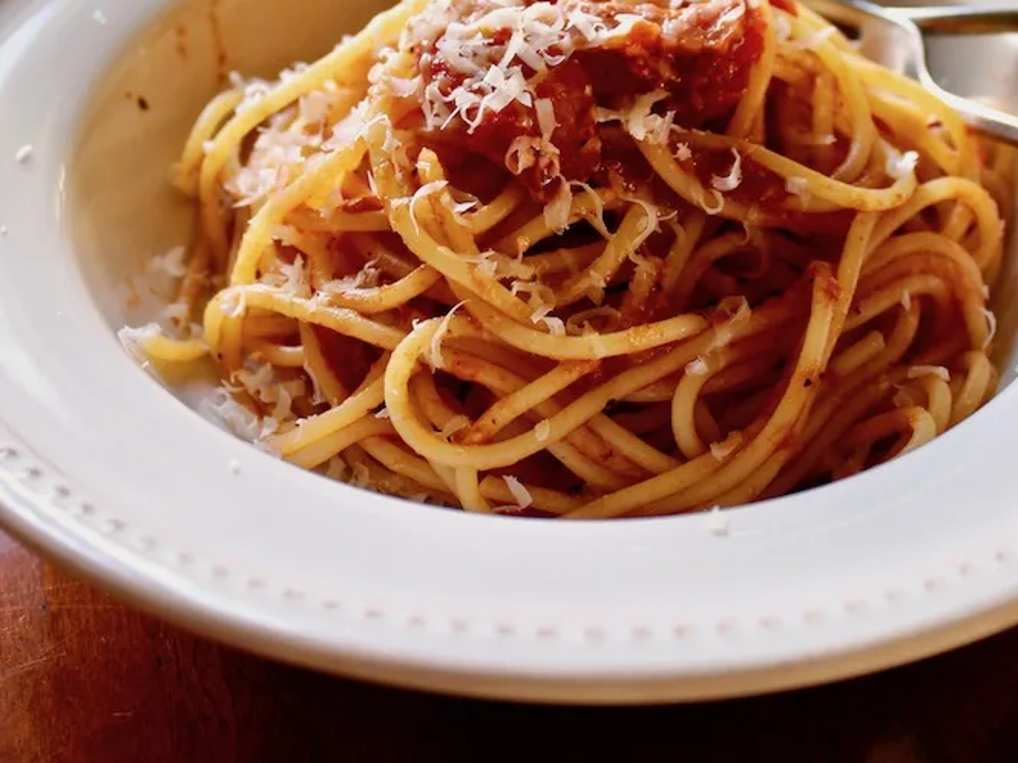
Q1. Given the spot at pixel (696, 544) and the cooked spaghetti noodle, return the one farther from the camera.
A1. the cooked spaghetti noodle

Q2. What's the camera's distance to the tomato sauce? Answer in millimetres.
A2. 395 millimeters

Q3. If you stretched a string from the cooked spaghetti noodle at (587, 239) straight to the tomato sauce at (614, 81), how long would it be? Answer in millimetres.
A3. 30 millimeters

Q4. How much is the distance from the spot at pixel (0, 227) to the spot at pixel (701, 66)? Answer in millimetres.
A4. 122 millimeters

